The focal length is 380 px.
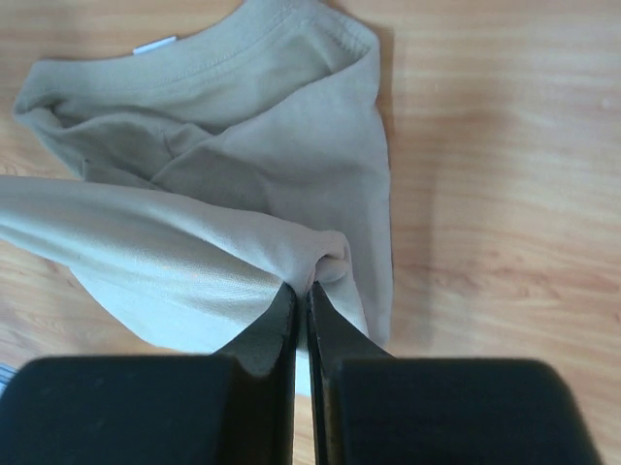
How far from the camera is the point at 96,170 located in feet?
0.768

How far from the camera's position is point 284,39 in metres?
0.166

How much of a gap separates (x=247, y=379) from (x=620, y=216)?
187mm

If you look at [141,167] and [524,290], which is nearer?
[524,290]

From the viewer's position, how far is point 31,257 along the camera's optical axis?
37.4cm

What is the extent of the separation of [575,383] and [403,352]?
0.326 feet

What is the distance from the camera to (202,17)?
17.7 centimetres

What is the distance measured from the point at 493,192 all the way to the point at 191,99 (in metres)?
0.159

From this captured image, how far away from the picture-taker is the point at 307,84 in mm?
172

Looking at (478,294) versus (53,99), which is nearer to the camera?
(478,294)

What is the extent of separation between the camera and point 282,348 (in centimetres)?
7.7

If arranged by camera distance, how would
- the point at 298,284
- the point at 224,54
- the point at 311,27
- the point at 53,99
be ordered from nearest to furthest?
the point at 298,284, the point at 311,27, the point at 224,54, the point at 53,99

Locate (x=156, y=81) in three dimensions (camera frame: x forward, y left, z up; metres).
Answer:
(0.201, 0.081, 0.081)

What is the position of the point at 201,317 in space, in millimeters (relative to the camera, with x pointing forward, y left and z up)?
(182, 51, -42)

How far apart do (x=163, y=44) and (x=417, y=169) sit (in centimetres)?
14.4

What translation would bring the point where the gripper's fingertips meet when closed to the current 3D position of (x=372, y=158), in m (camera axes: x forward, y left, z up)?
(0.030, -0.032, 0.055)

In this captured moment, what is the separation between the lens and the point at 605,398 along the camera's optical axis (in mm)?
215

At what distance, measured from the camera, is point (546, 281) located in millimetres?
188

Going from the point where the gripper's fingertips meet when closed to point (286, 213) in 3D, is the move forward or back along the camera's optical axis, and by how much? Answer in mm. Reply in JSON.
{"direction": "forward", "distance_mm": 59}

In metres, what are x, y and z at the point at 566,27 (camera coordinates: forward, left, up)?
(0.132, -0.092, 0.072)

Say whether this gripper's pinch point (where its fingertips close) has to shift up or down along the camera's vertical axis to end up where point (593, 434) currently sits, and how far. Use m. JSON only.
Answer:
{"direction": "down", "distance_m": 0.108}

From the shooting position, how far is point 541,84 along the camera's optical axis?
0.471 feet

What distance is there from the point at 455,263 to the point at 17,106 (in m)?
0.282

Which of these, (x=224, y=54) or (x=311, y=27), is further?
(x=224, y=54)

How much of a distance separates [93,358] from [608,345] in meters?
0.246

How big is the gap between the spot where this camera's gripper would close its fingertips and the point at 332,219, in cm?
6.2

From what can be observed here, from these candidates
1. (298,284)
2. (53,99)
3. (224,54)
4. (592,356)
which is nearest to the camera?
(298,284)
